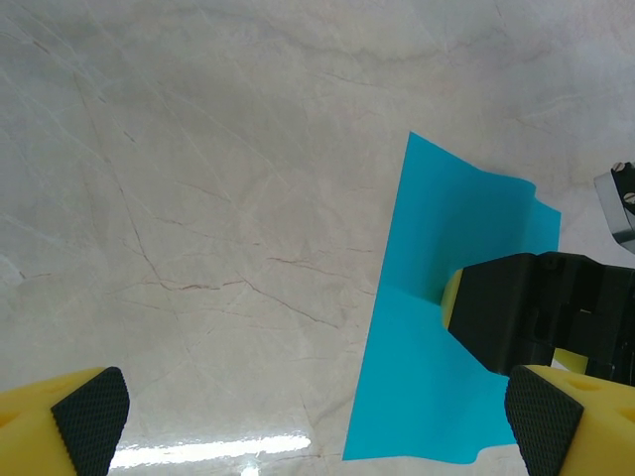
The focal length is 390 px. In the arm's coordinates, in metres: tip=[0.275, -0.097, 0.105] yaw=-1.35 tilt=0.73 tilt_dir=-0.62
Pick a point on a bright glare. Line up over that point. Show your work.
Bright glare: at (131, 456)
Going straight down, the gripper lands at: (199, 322)
Gap right in the image: about -0.028 m
Gap up in the image: about -0.050 m
Image right, in the arm's axes = (cos(yaw), sin(yaw)) = (cos(-1.35), sin(-1.35)) = (0.219, -0.976)
Image up, in the arm's axes = (-sin(yaw), cos(yaw)) = (0.976, 0.219)
Move = gap right * image right + gap up * image up = -0.028 * (0.219, -0.976) + (-0.050) * (0.976, 0.219) = (-0.055, 0.016) m
Target = tip + move = (0.275, -0.097) + (-0.055, 0.016) = (0.220, -0.081) m
Length of the move = sqrt((-0.055)^2 + 0.016^2) = 0.057 m
Already lined up (within 0.02 m)? 0.057 >= 0.02, so no
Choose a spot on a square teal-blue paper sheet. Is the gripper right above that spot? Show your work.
Square teal-blue paper sheet: at (429, 402)
Going straight down, the gripper lands at: (199, 322)
Gap right in the image: about 0.145 m
Gap up in the image: about -0.067 m
Image right, in the arm's axes = (cos(yaw), sin(yaw)) = (cos(-1.35), sin(-1.35)) = (0.219, -0.976)
Image up, in the arm's axes = (-sin(yaw), cos(yaw)) = (0.976, 0.219)
Move = gap right * image right + gap up * image up = 0.145 * (0.219, -0.976) + (-0.067) * (0.976, 0.219) = (-0.034, -0.156) m
Target = tip + move = (0.275, -0.097) + (-0.034, -0.156) = (0.241, -0.253) m
Length of the move = sqrt((-0.034)^2 + (-0.156)^2) = 0.160 m
Lined up (within 0.02 m)? 0.160 >= 0.02, so no
